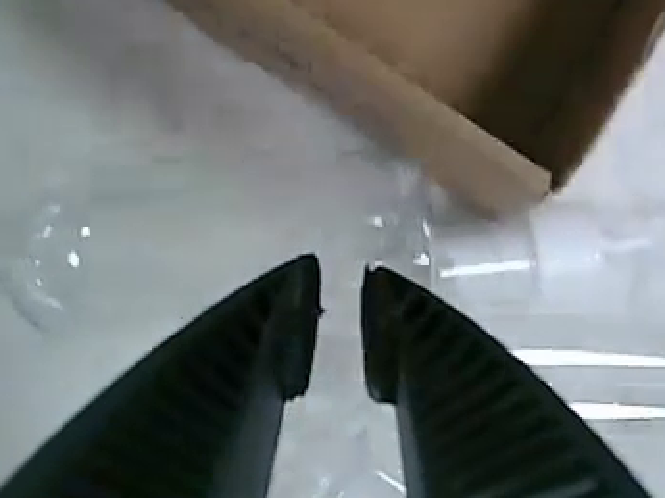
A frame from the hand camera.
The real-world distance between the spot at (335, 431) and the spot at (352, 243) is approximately 4.9 cm.
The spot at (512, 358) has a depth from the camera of 12.0 cm.
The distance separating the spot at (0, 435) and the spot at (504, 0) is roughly 17.5 cm.
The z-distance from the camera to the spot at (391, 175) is 23.4 cm.
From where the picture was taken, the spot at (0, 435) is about 22.3 cm away.
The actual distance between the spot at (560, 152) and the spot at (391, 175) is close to 4.8 cm.
